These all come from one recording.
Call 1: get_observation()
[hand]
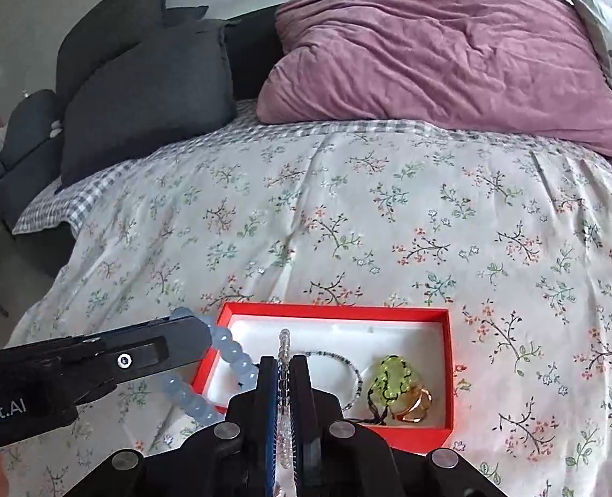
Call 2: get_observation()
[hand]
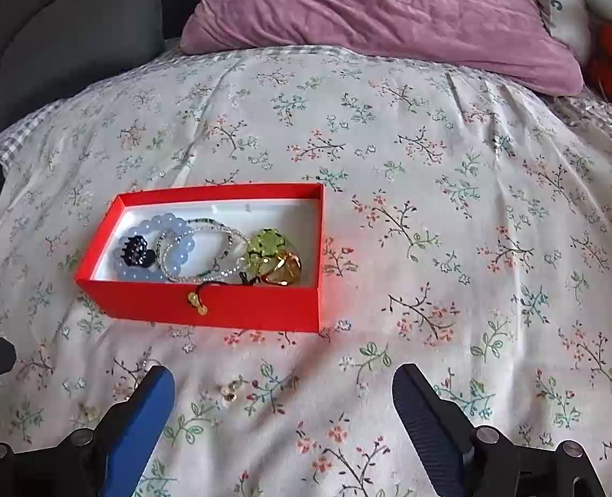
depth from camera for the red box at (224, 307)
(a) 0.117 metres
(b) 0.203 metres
b
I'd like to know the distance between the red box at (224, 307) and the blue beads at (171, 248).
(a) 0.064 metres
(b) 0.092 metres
a
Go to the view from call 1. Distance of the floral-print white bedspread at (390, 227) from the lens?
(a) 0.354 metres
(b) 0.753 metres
a
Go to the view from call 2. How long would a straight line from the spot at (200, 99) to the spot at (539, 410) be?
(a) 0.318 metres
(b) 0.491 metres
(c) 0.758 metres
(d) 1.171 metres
b
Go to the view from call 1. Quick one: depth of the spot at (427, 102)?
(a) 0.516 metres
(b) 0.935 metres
a
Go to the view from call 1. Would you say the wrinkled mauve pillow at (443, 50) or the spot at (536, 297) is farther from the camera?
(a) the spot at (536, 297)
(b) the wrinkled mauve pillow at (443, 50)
b
